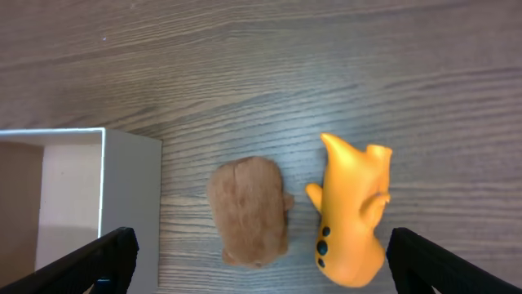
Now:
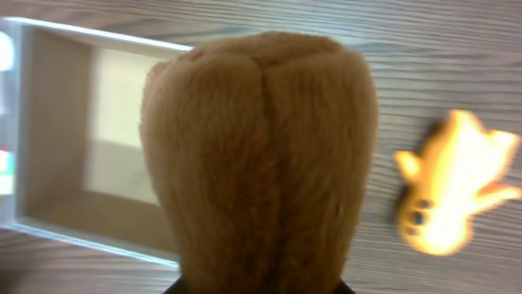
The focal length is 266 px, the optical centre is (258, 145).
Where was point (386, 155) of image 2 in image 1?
[298, 191]
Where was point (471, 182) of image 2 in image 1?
[355, 199]
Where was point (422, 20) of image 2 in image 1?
[297, 69]
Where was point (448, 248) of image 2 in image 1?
[357, 275]
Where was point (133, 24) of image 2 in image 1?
[76, 120]
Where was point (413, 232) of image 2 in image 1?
[322, 263]
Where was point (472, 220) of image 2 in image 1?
hidden
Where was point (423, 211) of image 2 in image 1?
[324, 238]
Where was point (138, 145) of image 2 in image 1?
[83, 221]
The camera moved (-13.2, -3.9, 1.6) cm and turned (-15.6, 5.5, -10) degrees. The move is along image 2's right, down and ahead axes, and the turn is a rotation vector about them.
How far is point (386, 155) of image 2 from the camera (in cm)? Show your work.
In image 1: (298, 191)
Lens distortion: small
With the camera's turn undone = (298, 191) rotated by (15.6, -5.5, 10) degrees = (270, 122)
Shift in x = 270 - 386 = -116 px
Pixels from centre = 270 - 258 = 12 px
Depth = (focal length * move right - pixels from centre * move ahead) / shift = (266 * (-13.2) - 12 * 1.6) / (-116) = (-3511.2 - 19.2) / (-116) = -3530.4 / (-116) = 30.4 cm
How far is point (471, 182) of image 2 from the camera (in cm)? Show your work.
In image 1: (355, 199)
Lens distortion: small
With the camera's turn undone = (355, 199) rotated by (15.6, -5.5, 10) degrees = (321, 139)
Shift in x = 321 - 471 = -150 px
Pixels from centre = 321 - 258 = 63 px
Depth = (focal length * move right - pixels from centre * move ahead) / shift = (266 * (-13.2) - 63 * 1.6) / (-150) = (-3511.2 - 100.8) / (-150) = -3612 / (-150) = 24.1 cm
